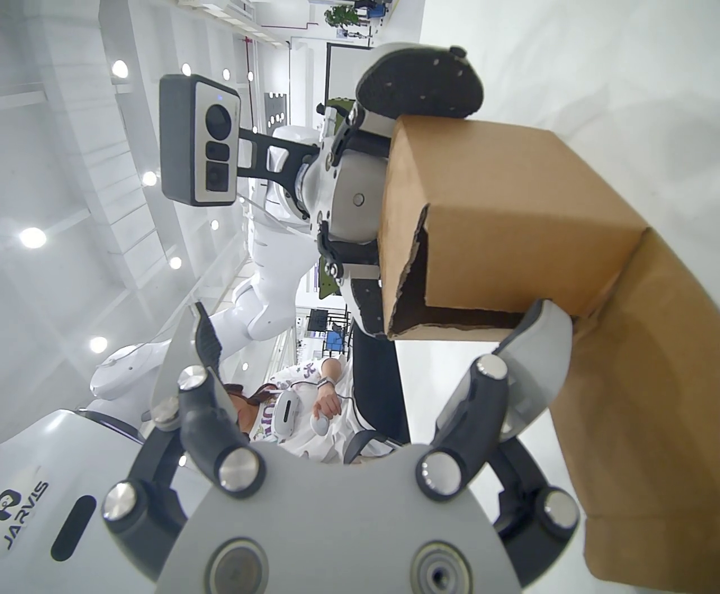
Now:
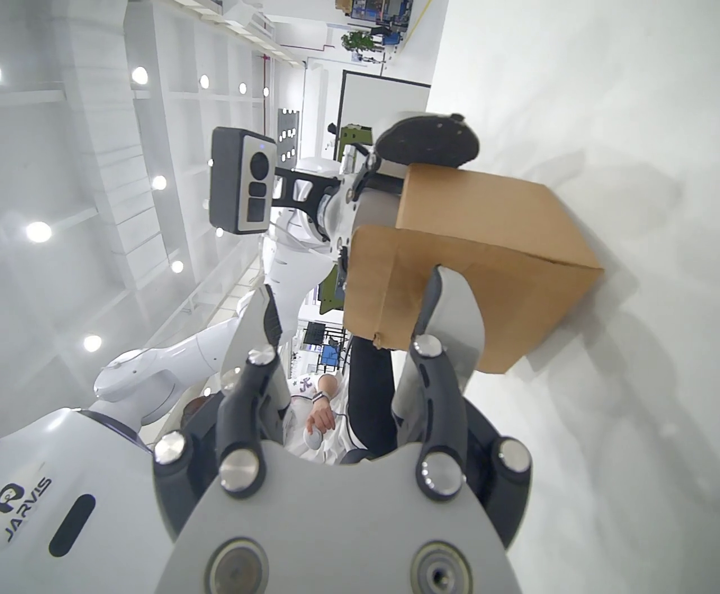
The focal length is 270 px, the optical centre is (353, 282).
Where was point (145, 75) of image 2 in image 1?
[125, 68]
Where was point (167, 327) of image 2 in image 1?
[172, 324]
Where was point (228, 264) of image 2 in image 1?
[226, 257]
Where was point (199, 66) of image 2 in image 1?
[180, 54]
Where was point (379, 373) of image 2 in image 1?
[383, 356]
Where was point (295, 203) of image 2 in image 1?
[268, 174]
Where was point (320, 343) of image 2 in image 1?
[324, 329]
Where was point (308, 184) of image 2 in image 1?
[284, 153]
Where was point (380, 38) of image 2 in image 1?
[365, 11]
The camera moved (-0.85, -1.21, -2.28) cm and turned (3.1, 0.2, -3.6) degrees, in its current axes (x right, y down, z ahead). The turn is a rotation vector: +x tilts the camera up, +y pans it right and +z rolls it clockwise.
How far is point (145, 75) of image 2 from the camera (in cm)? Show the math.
In image 1: (125, 68)
Lens distortion: too large to triangulate
Depth ≈ 368.9 cm
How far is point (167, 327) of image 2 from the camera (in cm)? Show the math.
In image 1: (172, 324)
Lens distortion: small
With the camera's turn undone = (172, 324) rotated by (-3.1, -0.2, 3.6) degrees = (166, 328)
Parallax in x = 166 - 167 = -1 px, too small to triangulate
Depth ≈ 456.1 cm
